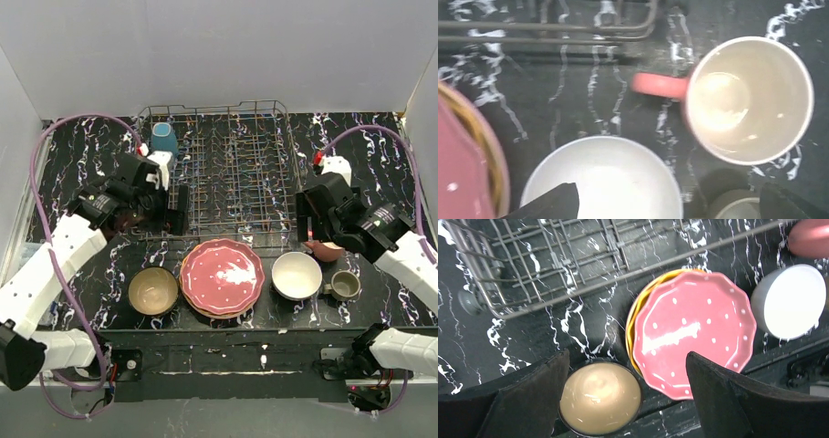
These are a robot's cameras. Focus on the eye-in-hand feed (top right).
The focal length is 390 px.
The distance from the fingertips to the white bowl near (602,210) is 150 mm.
